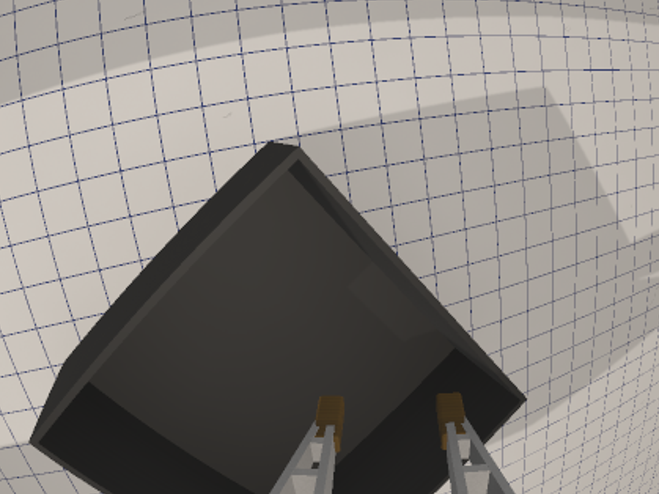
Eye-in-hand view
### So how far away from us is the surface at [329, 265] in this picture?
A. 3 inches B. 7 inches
B.

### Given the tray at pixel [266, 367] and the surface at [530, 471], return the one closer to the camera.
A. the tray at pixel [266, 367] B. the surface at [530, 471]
A.

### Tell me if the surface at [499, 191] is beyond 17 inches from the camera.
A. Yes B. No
B.

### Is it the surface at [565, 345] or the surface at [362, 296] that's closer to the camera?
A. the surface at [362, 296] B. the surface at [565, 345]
A.

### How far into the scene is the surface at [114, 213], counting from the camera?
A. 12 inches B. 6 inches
B.

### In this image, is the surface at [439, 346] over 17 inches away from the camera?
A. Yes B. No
B.

